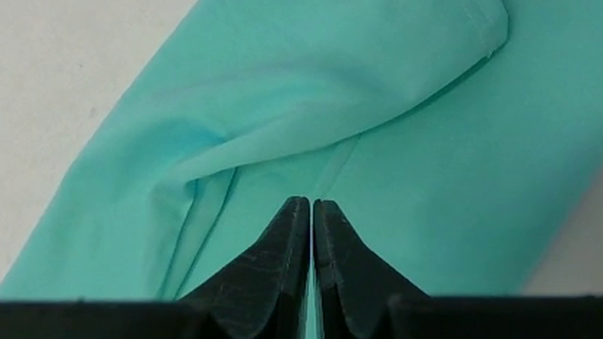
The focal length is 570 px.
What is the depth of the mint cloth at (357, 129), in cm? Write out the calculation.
Physical span ≈ 21.4 cm
Edges: (185, 19), (544, 248)
Apparent span = √((544 - 185)² + (248 - 19)²) = 426 px
Depth = focal length × physical span / apparent span = 570 × 21.4 / 426 = 28.6 cm
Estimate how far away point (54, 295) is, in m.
0.32
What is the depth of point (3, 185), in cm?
34.4
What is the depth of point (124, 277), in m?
0.31
